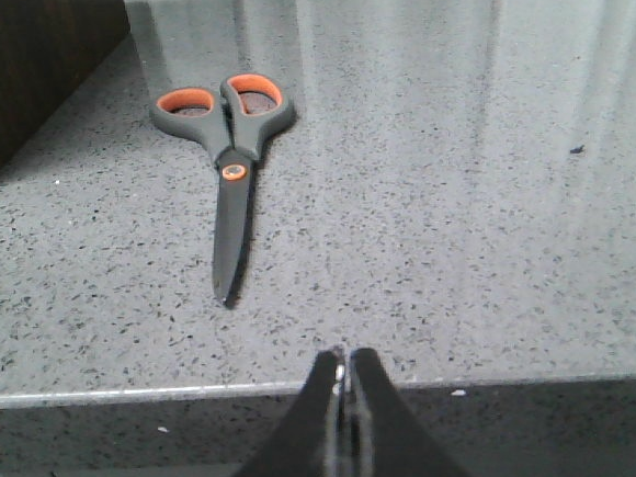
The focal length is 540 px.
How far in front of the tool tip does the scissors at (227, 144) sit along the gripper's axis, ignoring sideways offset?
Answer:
17.3 centimetres
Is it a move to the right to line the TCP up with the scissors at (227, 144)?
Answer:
nope
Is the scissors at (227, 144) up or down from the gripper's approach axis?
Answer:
up
